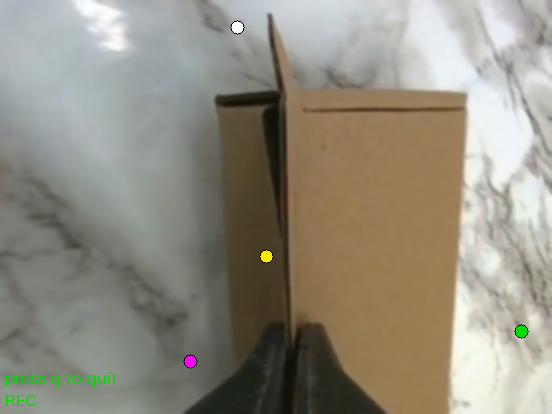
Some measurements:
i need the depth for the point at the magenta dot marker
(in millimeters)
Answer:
197
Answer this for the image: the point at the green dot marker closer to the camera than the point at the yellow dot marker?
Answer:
Nope.
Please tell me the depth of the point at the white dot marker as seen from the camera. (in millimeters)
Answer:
188
